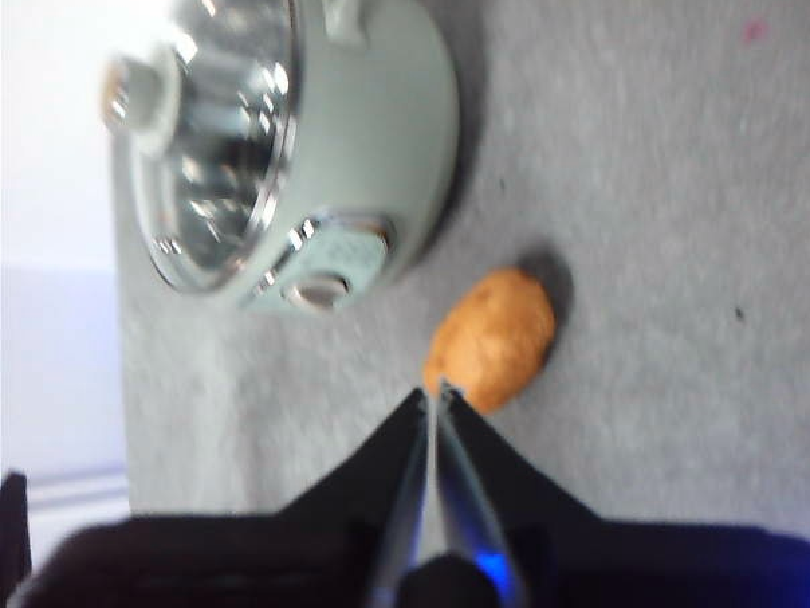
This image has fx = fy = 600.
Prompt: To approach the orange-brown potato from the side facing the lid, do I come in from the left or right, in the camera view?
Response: left

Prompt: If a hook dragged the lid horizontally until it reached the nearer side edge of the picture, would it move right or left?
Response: left

